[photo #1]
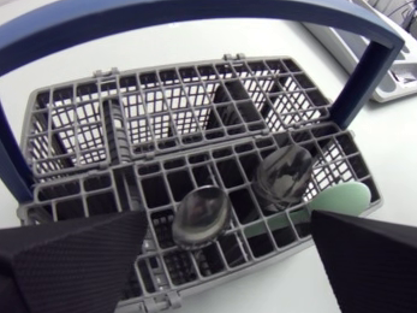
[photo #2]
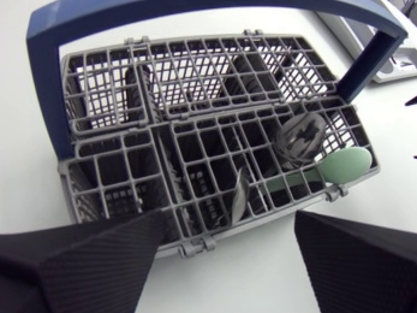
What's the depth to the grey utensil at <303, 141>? roughly 16.3 cm
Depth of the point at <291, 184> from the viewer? roughly 16.9 cm
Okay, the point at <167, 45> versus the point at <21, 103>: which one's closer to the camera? the point at <167, 45>
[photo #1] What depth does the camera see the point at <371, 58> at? roughly 13.5 cm
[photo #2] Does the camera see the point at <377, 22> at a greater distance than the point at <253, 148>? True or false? false
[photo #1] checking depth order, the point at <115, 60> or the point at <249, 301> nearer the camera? the point at <249, 301>
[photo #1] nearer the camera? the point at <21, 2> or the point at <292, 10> the point at <292, 10>
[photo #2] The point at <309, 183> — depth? roughly 17.8 cm
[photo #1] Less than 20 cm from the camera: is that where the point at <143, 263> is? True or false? true
